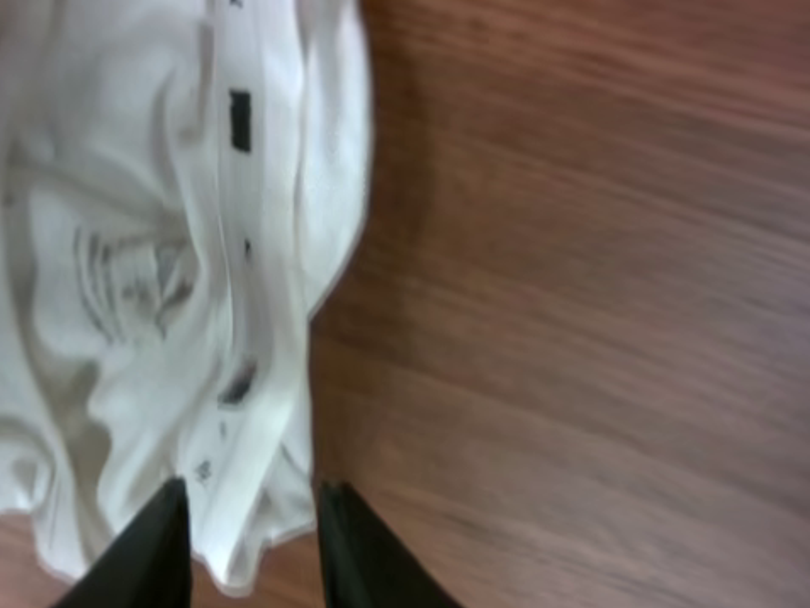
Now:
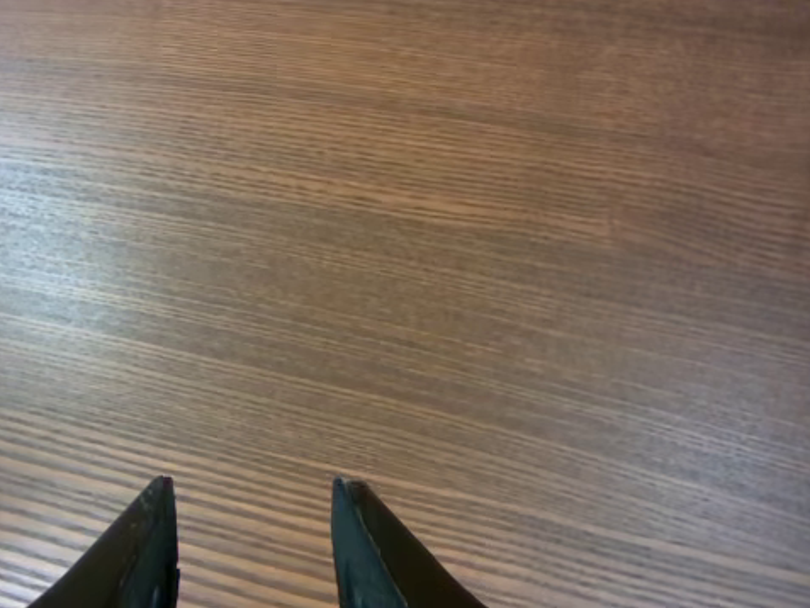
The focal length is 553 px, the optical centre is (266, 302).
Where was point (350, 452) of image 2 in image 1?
[480, 490]
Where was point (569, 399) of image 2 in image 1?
out of view
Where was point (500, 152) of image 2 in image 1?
out of view
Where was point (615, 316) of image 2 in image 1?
out of view
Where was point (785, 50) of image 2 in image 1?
out of view
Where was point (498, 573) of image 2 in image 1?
out of view
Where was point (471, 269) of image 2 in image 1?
[787, 229]
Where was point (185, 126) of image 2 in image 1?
out of view
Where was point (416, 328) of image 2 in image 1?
[642, 323]
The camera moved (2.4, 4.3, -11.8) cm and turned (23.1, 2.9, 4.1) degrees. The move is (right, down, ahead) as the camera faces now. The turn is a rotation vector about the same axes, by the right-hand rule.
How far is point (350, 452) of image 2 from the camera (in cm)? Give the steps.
In image 1: (480, 490)
Lens distortion: small
Corrected for the turn = (480, 490) rotated by (-23.1, -2.9, -4.1) degrees = (524, 768)
Shift in y = 768 - 452 = 316 px
Pixels from centre = 768 - 302 = 466 px
Depth = (focal length * move down - pixels from centre * move ahead) / shift = (553 * 4.3 - 466 * (-11.8)) / 316 = (2377.9 - (-5498.8)) / 316 = 7876.7 / 316 = 24.9 cm
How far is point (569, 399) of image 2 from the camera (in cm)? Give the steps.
In image 1: out of view, so can't triangulate
Estimated depth: about 23.8 cm
